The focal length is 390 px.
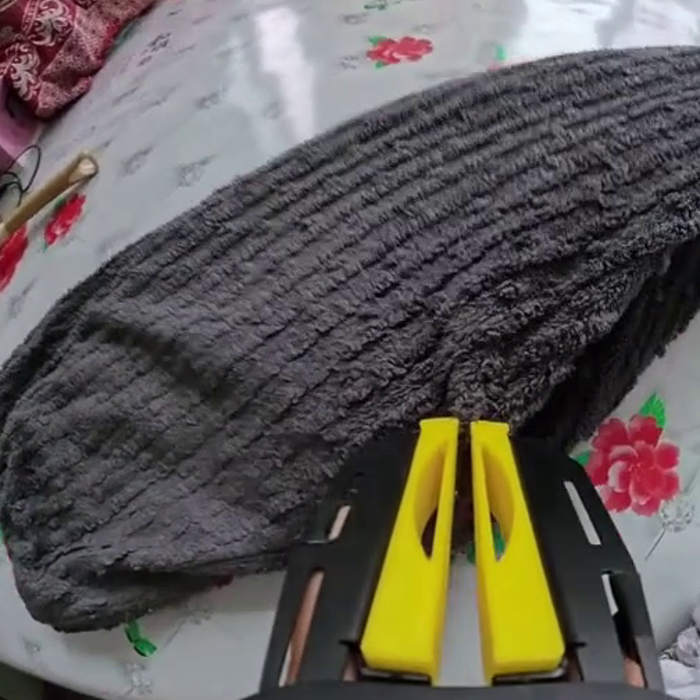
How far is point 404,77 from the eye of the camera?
358mm

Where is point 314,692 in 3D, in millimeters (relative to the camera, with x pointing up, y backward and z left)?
(-49, -45, 9)

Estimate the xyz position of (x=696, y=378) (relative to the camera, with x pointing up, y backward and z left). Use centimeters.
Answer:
(-0.9, -17.8, -21.2)

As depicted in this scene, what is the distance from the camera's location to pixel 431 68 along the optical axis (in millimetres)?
356

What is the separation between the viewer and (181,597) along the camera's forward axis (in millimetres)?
218

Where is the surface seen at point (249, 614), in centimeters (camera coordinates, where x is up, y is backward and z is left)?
(-15.0, -20.0, 7.0)

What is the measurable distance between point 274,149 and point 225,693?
41.2cm

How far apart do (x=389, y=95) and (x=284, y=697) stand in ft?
1.39

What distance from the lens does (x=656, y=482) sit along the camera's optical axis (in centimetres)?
16.6

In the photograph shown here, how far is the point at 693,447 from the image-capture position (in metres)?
0.16

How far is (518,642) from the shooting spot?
0.05 metres

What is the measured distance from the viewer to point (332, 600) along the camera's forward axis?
0.214 feet

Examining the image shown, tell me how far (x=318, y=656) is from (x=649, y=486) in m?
0.21

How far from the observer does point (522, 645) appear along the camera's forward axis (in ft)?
0.16

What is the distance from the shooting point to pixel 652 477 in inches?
6.62
